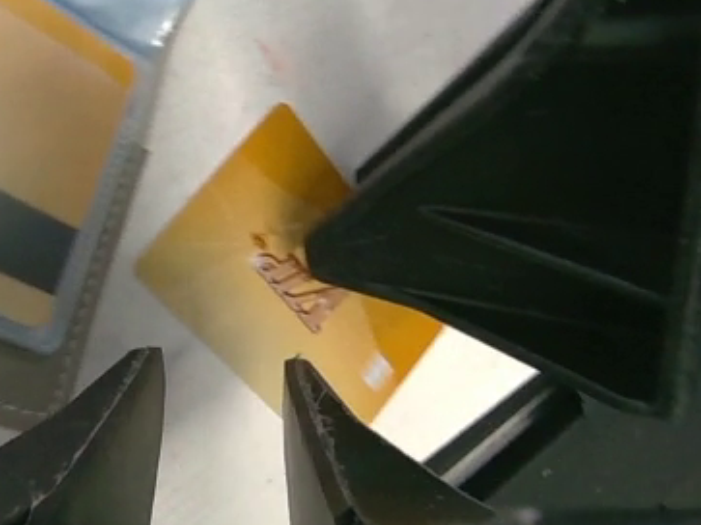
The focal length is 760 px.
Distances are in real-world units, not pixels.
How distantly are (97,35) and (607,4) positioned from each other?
3.71 inches

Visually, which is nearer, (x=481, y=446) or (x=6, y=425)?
(x=6, y=425)

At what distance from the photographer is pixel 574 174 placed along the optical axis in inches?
5.01

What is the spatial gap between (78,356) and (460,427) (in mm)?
125

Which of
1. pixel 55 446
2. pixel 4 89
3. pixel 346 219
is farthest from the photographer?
pixel 346 219

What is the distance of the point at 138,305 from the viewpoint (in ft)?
0.534

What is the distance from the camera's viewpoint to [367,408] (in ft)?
0.691

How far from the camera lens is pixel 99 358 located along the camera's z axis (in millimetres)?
159

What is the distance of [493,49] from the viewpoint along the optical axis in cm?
16.1

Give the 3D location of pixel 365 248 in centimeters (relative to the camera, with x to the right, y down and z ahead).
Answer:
(0.3, -0.3, 16.0)

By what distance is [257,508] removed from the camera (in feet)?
0.635

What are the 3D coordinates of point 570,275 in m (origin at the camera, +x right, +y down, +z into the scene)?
(0.037, 0.002, 0.135)

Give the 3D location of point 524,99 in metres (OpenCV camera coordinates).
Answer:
(0.026, -0.025, 0.121)

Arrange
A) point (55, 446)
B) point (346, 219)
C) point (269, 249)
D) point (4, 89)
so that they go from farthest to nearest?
1. point (269, 249)
2. point (346, 219)
3. point (4, 89)
4. point (55, 446)

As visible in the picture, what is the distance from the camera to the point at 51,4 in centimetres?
14.0

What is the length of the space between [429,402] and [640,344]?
98 millimetres

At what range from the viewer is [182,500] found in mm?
179

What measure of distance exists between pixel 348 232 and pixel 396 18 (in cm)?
6.5

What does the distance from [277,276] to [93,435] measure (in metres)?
0.094

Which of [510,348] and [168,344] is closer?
[510,348]

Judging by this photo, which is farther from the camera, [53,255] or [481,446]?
[481,446]

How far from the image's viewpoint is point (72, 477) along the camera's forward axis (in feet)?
0.263

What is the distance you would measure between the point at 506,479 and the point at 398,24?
151 millimetres
